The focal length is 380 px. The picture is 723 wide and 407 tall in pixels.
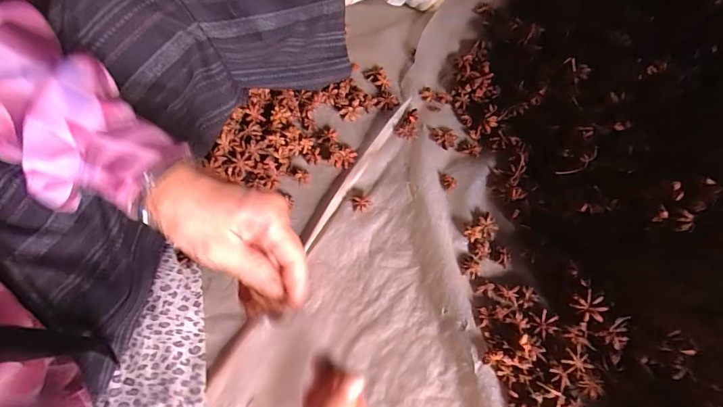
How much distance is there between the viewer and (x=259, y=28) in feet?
1.385

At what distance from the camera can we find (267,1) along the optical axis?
1.368 ft

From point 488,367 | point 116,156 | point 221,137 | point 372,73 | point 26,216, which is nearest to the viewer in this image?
point 116,156

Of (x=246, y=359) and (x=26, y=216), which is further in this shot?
(x=246, y=359)

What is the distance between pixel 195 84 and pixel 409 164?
265 mm

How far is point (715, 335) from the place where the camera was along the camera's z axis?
314 mm

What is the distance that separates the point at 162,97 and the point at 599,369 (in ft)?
1.650

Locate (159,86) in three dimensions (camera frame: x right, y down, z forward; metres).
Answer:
(-0.192, -0.111, 0.361)

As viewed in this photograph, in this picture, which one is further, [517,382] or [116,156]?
[517,382]

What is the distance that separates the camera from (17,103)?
0.780 feet

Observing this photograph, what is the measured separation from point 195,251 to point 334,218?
0.226 m

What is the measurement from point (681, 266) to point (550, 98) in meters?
0.232

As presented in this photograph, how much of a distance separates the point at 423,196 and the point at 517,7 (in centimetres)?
38.9

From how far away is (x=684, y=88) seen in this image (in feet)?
1.280

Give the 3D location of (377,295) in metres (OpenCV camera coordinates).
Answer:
(0.018, 0.103, 0.430)

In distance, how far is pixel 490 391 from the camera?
14.66 inches

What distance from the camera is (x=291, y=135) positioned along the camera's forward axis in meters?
0.493

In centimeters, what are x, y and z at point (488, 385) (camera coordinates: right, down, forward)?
(12.5, 17.9, 37.4)

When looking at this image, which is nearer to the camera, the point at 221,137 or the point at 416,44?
the point at 221,137

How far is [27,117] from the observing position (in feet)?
0.762

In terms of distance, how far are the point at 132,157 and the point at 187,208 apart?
4.8cm

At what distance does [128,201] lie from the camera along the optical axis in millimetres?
253

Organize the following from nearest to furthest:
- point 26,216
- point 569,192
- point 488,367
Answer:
point 26,216, point 488,367, point 569,192
